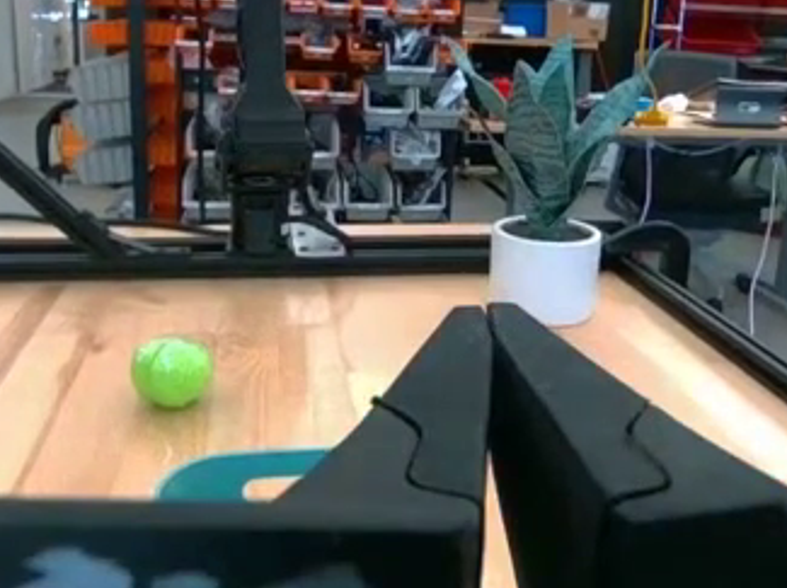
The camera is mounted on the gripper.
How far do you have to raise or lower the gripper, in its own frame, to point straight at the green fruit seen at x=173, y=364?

Down 21.4 cm

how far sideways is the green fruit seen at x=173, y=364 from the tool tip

Left 16.0 cm

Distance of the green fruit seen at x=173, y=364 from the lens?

Approx. 49.5 cm

